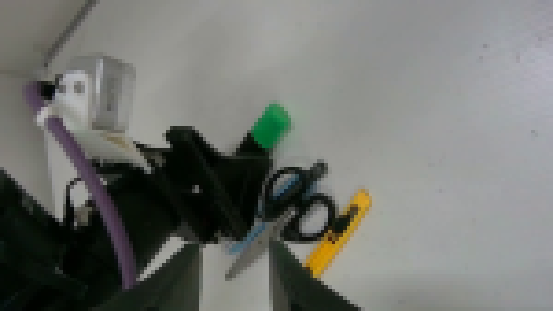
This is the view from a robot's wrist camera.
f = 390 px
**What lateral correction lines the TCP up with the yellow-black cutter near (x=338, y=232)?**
7.5 centimetres to the right

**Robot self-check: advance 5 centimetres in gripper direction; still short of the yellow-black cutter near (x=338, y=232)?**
yes

